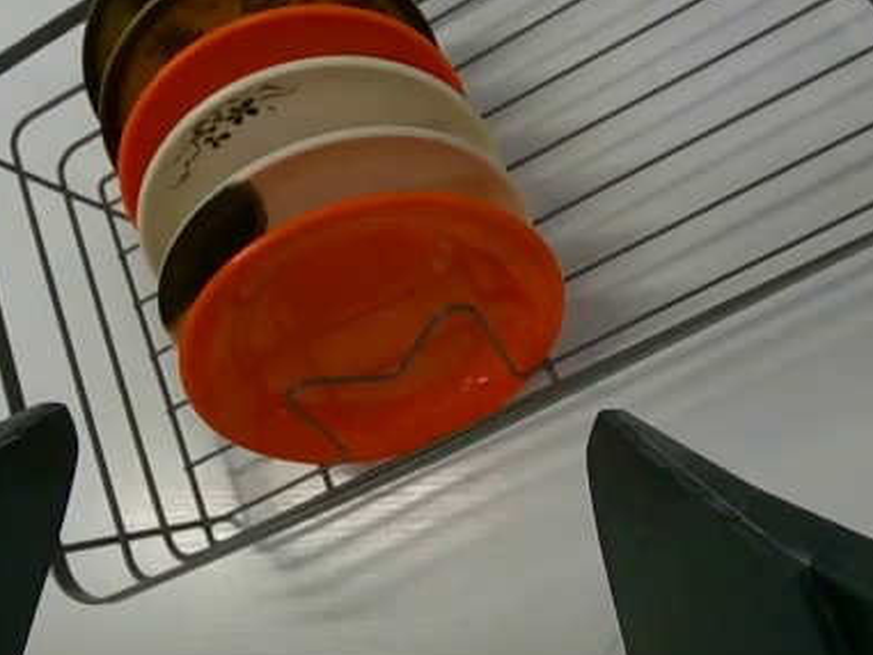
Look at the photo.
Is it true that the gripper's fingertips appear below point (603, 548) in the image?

no

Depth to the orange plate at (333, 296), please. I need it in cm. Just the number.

33

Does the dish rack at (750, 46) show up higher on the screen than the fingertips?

yes

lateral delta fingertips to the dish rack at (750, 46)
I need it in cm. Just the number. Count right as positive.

18

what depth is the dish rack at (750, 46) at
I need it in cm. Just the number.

41

